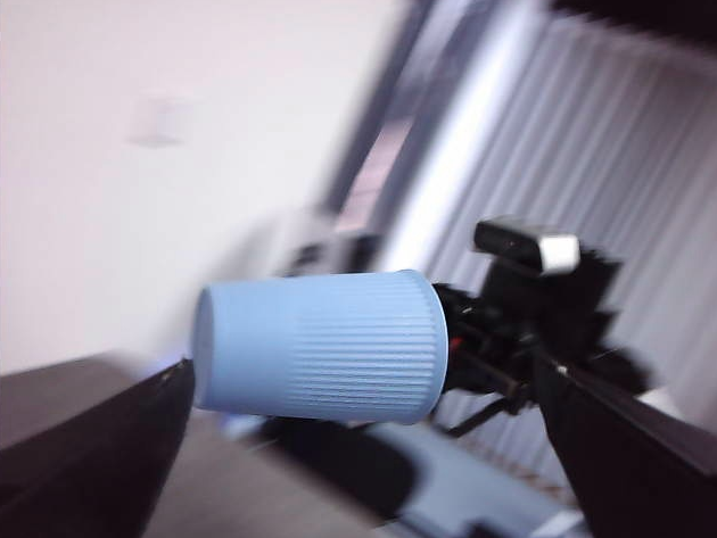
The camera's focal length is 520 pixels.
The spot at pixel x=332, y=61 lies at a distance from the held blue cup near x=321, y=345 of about 1258 mm.
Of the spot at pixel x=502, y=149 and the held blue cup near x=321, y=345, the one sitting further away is the spot at pixel x=502, y=149.
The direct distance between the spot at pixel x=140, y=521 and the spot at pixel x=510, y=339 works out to 296 mm.
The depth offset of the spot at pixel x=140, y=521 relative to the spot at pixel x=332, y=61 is -1250 mm.
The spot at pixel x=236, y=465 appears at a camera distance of 856 mm.
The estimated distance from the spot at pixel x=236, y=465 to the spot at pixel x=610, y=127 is 2735 mm.
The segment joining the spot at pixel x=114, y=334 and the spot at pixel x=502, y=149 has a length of 2445 mm.
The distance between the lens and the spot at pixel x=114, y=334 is 1094 mm.
